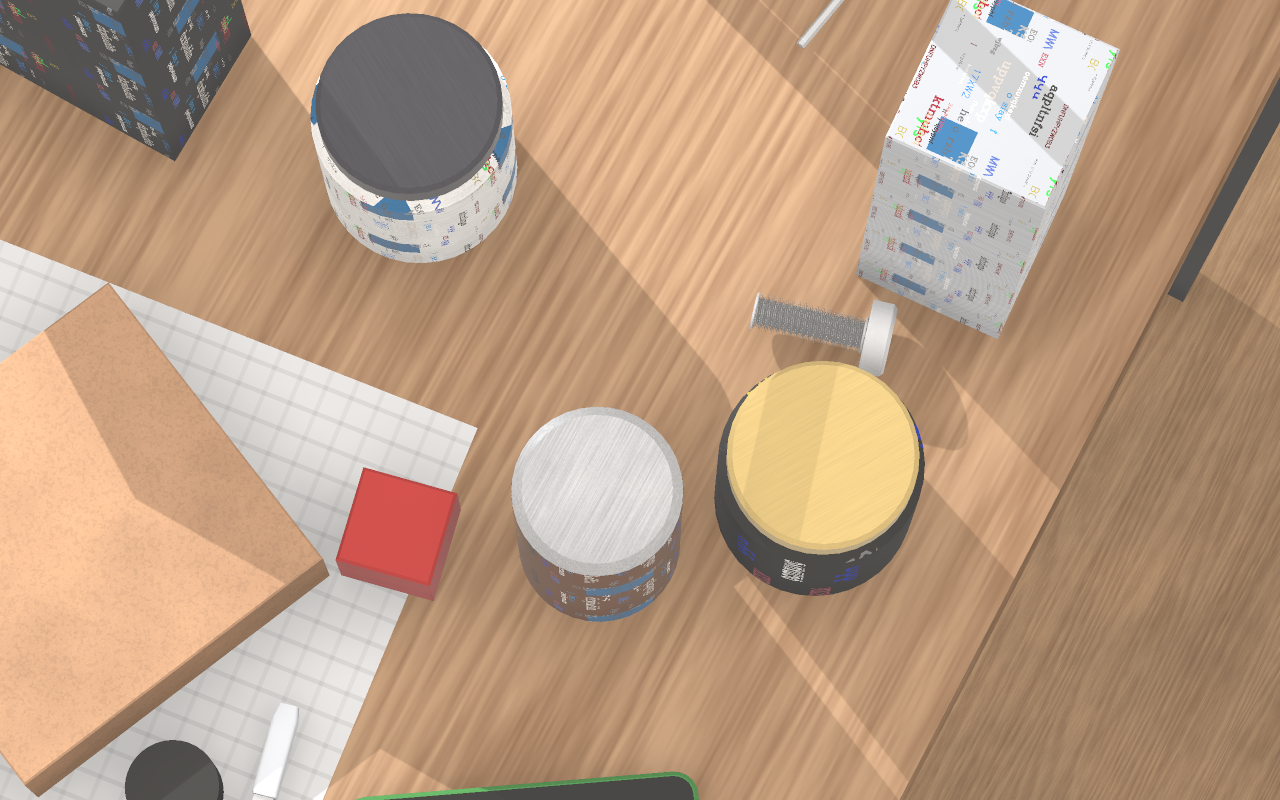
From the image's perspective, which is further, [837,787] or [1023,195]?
[837,787]

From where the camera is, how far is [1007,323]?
6.066 feet

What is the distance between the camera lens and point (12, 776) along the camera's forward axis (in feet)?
5.94

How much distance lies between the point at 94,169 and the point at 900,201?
0.36 m

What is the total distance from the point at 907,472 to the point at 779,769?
0.496 ft

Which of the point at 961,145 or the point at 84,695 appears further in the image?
the point at 84,695

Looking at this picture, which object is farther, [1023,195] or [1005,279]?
[1005,279]

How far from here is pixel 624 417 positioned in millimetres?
1717

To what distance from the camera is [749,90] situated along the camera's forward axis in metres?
1.87

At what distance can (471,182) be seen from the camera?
1764 millimetres

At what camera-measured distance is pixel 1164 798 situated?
2442mm

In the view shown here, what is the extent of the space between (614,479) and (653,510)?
0.02m

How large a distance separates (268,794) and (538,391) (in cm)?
20.0

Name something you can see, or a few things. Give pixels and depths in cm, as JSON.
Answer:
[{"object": "can", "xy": [598, 513], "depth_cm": 170.8}]

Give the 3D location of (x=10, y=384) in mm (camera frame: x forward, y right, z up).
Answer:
(1798, -253, 6)

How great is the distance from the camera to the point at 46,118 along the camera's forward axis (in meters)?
1.87

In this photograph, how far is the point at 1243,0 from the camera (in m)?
1.88

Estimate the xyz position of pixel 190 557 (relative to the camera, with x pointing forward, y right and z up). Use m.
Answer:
(1.784, -0.179, -0.063)
